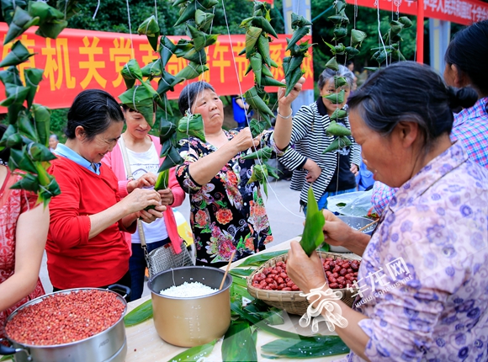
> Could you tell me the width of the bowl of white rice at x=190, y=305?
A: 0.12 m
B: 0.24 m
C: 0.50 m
B
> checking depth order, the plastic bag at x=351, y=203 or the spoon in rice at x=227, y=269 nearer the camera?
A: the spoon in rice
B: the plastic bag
A
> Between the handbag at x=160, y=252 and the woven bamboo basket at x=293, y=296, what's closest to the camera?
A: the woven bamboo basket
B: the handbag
A
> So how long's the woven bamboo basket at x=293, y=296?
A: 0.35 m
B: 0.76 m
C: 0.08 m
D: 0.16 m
A
